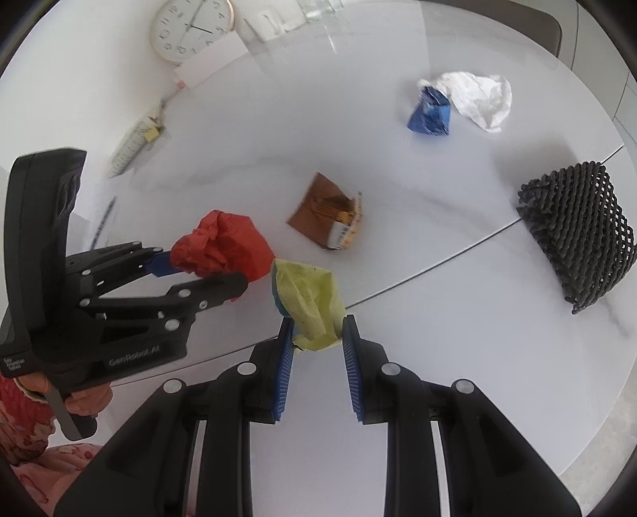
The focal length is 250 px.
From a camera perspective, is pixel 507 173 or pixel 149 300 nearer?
pixel 149 300

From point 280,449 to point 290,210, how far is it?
20.9cm

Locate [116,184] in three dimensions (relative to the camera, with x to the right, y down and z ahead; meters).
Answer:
(-0.510, -0.198, 0.441)

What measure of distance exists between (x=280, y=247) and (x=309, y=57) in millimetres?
379

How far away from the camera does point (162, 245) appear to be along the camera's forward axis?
0.921 ft

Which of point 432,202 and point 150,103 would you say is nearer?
point 432,202

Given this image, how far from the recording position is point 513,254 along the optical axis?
14.0 centimetres

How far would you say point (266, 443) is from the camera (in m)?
0.159

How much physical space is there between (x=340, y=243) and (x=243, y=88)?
395 mm

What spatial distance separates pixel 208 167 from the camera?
296 mm

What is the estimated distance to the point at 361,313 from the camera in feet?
0.556

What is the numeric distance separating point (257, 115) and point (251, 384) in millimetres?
346

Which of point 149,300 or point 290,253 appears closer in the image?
point 149,300

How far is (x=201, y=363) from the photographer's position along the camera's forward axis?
0.203 m

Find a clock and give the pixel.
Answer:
(191,28)

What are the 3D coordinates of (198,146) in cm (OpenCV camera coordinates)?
(-19.2, -18.8, 33.2)

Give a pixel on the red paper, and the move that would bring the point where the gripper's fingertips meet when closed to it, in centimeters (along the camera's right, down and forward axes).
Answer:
(223, 242), offset (-7.0, -5.1, 4.1)

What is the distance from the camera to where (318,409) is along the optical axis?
0.515ft

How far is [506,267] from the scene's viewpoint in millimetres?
140
